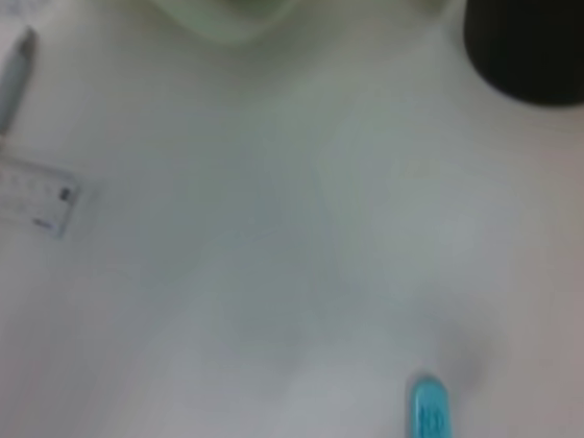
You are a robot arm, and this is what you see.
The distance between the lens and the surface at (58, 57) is 323 millimetres.
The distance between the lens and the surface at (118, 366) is 283 millimetres.
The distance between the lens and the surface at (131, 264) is 291 millimetres.
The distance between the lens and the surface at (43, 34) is 329 millimetres.
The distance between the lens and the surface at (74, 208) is 304 millimetres.
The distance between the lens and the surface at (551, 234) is 255 millimetres.
